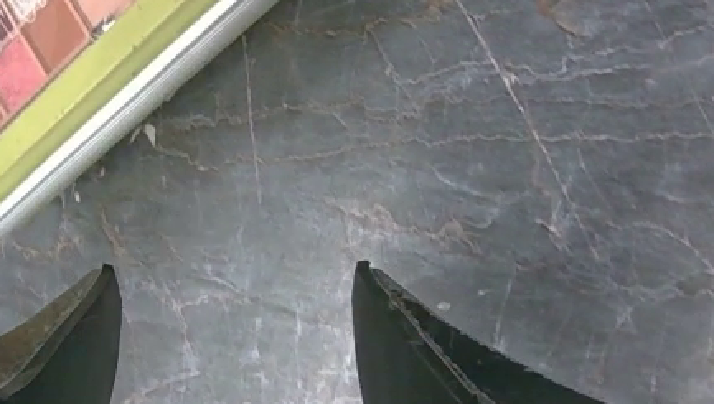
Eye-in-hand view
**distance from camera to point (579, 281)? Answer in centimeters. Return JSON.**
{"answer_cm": 20.7}

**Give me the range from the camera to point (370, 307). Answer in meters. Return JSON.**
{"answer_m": 0.133}

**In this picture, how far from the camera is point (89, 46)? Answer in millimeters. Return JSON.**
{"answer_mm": 192}

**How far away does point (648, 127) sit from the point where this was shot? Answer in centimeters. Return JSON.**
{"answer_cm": 20.3}

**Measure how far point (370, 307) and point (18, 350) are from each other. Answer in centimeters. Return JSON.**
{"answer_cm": 6.4}

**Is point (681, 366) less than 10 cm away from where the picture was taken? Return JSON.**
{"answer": false}

